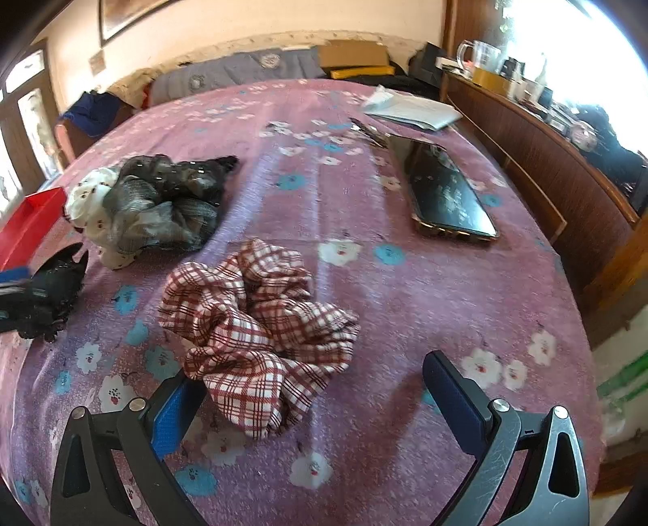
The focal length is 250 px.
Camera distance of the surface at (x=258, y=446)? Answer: About 9.0 centimetres.
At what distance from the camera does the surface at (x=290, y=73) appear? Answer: About 111.5 centimetres.
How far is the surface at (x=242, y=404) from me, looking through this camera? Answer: About 7.5 centimetres.
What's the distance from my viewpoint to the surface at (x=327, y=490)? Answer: About 7.8 centimetres.
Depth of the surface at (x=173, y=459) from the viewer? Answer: About 8.1 centimetres.
